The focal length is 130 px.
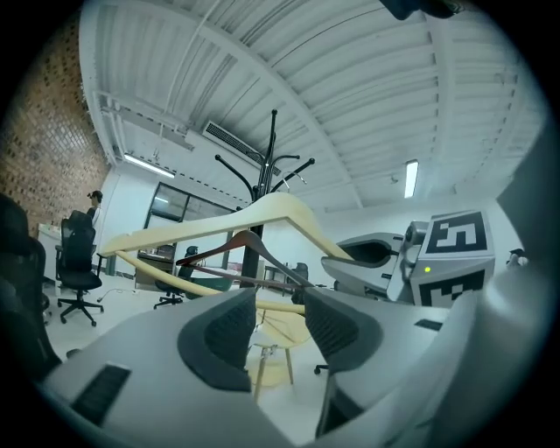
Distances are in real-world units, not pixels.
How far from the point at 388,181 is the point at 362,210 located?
5.532ft

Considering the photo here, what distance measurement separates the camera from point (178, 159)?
3.317 m

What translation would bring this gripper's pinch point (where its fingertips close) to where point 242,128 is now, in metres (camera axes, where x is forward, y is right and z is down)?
(2.176, -0.787, -1.885)

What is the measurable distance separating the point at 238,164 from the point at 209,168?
1.617 metres

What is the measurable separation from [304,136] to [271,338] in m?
2.985

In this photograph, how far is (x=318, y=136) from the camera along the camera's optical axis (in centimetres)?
210.3

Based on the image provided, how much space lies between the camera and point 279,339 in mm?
699

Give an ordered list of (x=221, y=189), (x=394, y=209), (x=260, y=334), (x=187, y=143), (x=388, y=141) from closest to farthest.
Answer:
(x=260, y=334) < (x=388, y=141) < (x=187, y=143) < (x=394, y=209) < (x=221, y=189)

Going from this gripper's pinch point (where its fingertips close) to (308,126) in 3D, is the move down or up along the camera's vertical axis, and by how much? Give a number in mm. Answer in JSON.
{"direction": "up", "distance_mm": 1610}

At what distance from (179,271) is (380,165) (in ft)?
17.819

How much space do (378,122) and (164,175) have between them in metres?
6.598

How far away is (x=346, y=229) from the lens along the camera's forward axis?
15.977 feet

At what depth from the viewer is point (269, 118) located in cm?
205.5

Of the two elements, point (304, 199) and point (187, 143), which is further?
point (304, 199)

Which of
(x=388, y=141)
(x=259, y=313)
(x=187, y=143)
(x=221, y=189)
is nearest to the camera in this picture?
(x=259, y=313)

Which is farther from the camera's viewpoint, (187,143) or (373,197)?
(373,197)

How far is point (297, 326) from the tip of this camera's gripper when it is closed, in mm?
1105

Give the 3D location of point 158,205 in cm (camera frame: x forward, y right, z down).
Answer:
(399.3, -468.1, -57.7)

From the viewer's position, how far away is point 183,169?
12.630 feet

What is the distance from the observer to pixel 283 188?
14.715 ft

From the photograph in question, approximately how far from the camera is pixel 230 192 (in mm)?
5444

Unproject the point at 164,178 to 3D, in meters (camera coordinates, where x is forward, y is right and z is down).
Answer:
(4.066, -4.538, -1.642)

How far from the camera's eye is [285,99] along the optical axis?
1537mm

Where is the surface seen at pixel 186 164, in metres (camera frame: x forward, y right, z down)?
(3.550, -3.040, -1.801)

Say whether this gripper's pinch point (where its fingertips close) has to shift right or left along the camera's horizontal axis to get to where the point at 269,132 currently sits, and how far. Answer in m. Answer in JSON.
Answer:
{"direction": "left", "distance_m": 0.267}

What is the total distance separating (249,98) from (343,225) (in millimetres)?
4955

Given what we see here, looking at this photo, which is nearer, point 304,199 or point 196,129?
point 196,129
